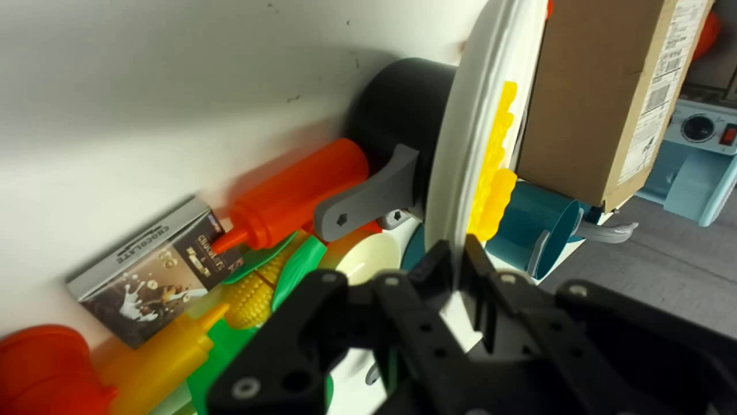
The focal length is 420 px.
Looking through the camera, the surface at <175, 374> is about 246 millimeters away.
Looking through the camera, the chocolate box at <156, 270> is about 227 millimeters away.
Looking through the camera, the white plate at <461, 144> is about 149 millimeters away.
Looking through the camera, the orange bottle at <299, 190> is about 263 millimeters away.
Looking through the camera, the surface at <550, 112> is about 507 millimeters away.
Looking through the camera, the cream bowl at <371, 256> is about 330 millimeters away.
